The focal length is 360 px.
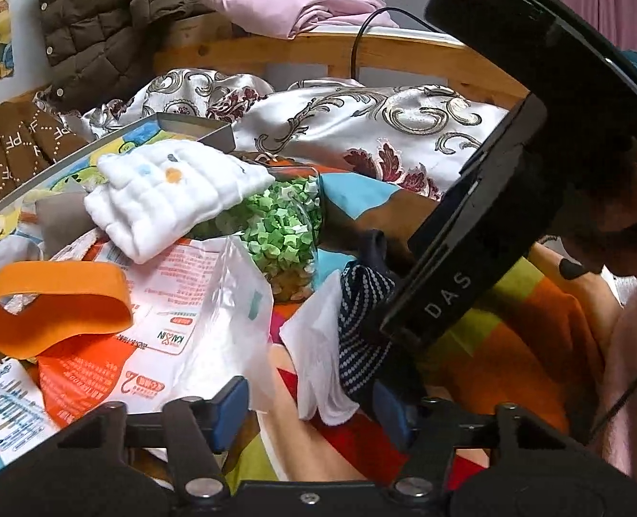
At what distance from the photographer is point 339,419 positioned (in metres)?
0.173

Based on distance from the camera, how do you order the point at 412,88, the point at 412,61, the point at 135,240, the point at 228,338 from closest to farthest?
1. the point at 228,338
2. the point at 135,240
3. the point at 412,88
4. the point at 412,61

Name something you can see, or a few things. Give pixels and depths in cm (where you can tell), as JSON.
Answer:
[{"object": "satin quilt", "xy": [378, 126], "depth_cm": 39.1}, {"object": "sock", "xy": [364, 332]}, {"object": "torn plastic packet", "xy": [162, 313], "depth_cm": 19.9}, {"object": "metal tray", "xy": [191, 126], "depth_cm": 50.7}, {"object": "orange band", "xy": [57, 303]}, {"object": "white quilted cloth", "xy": [162, 198], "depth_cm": 21.8}]

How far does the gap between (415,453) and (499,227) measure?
0.066m

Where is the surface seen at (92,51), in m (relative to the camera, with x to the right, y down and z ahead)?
(-0.538, -0.525, 0.640)

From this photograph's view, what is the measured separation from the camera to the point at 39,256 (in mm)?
262

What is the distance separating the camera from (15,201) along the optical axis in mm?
430

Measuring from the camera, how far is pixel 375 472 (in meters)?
0.162

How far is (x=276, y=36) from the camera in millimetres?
529

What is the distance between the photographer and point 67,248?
8.92 inches

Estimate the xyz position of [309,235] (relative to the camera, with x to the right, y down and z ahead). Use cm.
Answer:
(-0.7, -1.8, 26.8)

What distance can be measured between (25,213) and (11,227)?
21.9 cm

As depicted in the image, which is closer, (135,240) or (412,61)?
(135,240)

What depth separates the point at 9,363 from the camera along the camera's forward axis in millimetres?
194

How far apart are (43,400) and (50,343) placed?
35 mm

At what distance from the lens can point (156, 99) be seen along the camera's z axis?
592mm

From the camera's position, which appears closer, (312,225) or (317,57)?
(312,225)

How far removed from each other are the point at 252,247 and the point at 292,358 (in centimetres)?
9.1
